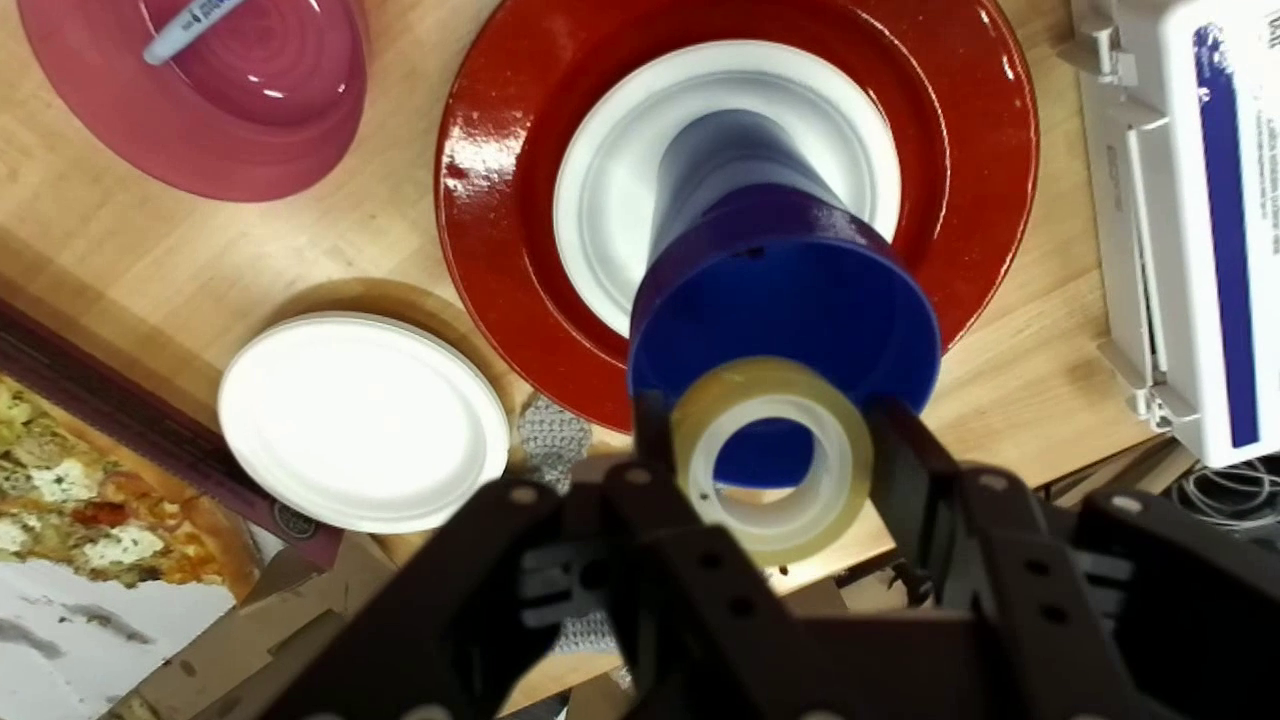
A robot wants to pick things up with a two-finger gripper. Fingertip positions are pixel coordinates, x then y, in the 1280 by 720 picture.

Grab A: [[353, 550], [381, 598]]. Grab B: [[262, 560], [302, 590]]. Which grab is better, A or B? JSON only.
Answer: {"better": "B", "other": "misses"}

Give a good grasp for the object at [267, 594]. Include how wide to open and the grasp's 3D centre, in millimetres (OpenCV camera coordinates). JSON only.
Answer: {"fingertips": [[267, 550], [298, 598]], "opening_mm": 47, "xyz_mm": [-220, 133, 452]}

